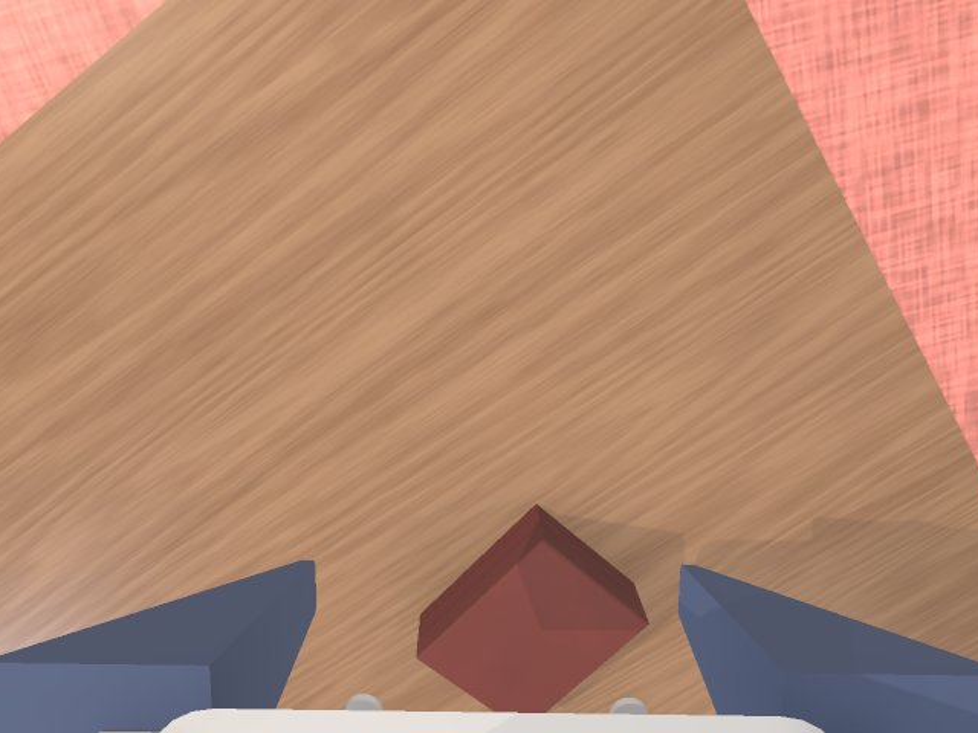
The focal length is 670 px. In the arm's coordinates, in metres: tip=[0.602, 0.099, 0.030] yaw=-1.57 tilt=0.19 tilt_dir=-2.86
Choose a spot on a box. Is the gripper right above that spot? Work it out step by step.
Box: pixel (529, 619)
Going straight down, the gripper lands at: (485, 423)
Error right in the picture ≈ 0.015 m
Error up in the picture ≈ -0.061 m
Picture right, in the arm's axes = (cos(yaw), sin(yaw)) = (cos(-1.57), sin(-1.57)) = (0.001, -1.000)
Picture up, in the arm's axes = (-sin(yaw), cos(yaw)) = (1.000, 0.001)
Move = error right × picture right + error up × picture up = 0.015 × (0.001, -1.000) + (-0.061) × (1.000, 0.001) = (-0.061, -0.015) m
Target = tip + move = (0.602, 0.099) + (-0.061, -0.015) = (0.541, 0.084) m
Distance to move = √((-0.061)² + (-0.015)²) = 0.063 m
Lined up (within 0.02 m)? 0.063 ≥ 0.02, so no
